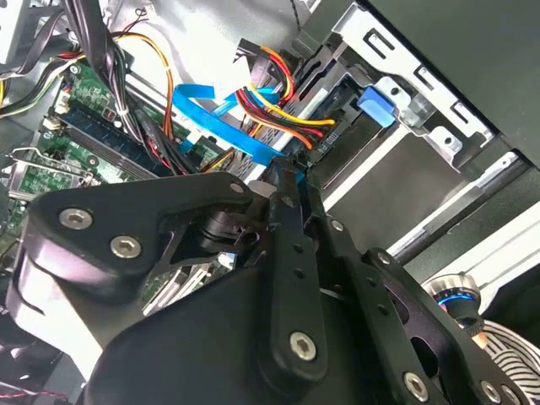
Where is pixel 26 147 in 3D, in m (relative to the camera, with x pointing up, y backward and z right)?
(0.049, -0.300, -0.219)

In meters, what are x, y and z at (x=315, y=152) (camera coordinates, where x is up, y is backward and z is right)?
(0.023, -0.155, 0.022)

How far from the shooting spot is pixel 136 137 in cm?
24.7

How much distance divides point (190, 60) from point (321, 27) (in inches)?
7.65

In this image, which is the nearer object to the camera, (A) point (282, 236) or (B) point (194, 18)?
(A) point (282, 236)

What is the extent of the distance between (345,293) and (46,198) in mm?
77

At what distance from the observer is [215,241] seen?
108mm

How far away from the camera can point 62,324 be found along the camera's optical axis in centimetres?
6.6

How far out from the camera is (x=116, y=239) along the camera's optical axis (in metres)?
0.070

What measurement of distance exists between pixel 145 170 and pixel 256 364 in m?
0.267

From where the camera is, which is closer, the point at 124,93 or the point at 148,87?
the point at 124,93

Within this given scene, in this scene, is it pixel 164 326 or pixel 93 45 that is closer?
pixel 164 326

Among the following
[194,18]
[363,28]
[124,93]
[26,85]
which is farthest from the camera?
[26,85]

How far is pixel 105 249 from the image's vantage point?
6.6 cm

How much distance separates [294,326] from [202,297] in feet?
0.067

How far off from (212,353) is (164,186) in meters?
0.049

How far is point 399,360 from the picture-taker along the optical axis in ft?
0.228

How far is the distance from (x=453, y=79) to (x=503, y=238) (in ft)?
1.111

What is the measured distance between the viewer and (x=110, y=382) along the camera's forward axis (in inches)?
1.98

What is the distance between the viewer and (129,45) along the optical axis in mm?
274

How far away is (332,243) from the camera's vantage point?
0.115 meters

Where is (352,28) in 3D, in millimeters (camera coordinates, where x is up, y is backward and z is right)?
(62, -119, 30)

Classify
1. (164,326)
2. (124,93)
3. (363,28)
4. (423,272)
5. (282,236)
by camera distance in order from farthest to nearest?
1. (124,93)
2. (423,272)
3. (363,28)
4. (282,236)
5. (164,326)
